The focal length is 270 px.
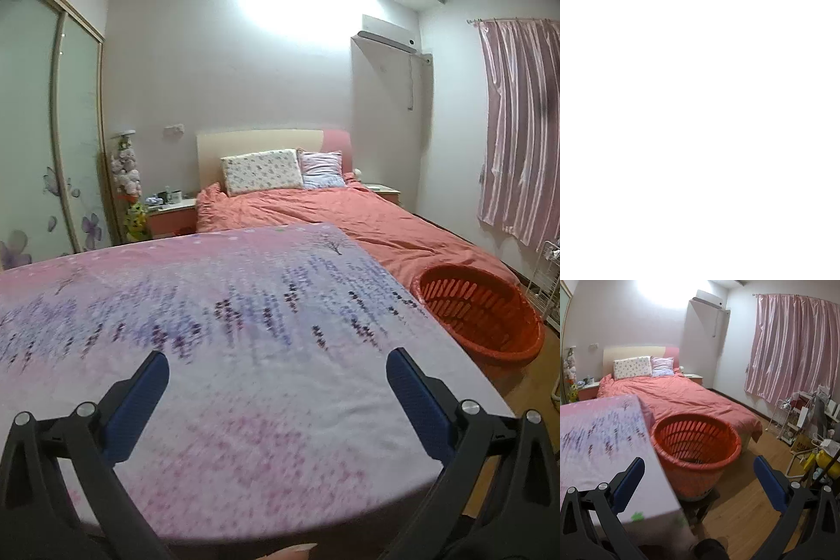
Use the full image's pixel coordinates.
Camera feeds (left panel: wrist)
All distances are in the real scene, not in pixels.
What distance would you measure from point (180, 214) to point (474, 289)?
2052 millimetres

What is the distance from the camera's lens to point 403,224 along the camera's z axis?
1.467 m

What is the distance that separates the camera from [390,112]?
2.365 m

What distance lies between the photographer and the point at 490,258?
3.483ft

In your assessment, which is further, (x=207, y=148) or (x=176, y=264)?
(x=207, y=148)

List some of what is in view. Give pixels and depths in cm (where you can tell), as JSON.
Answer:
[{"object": "wardrobe doors", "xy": [23, 172]}, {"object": "floral pillow", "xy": [261, 171], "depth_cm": 211.1}, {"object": "coral bedspread", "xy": [323, 215]}, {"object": "tablecloth", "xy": [211, 327], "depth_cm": 31.2}]

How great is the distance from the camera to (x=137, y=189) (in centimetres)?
197.7

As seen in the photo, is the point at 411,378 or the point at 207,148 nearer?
the point at 411,378

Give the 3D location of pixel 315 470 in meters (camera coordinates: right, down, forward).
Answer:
(0.027, 0.144, 0.162)

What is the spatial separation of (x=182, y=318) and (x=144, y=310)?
2.72 inches

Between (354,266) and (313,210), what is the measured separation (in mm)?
1345

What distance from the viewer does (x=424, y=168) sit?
2.751m

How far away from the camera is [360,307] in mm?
345

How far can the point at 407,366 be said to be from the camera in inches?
3.72

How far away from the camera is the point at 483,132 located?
178.4cm

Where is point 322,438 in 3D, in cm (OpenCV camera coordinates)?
(3.5, 12.9, 18.8)

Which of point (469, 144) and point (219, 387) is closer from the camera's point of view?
point (219, 387)

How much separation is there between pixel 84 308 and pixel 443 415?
46.0 centimetres
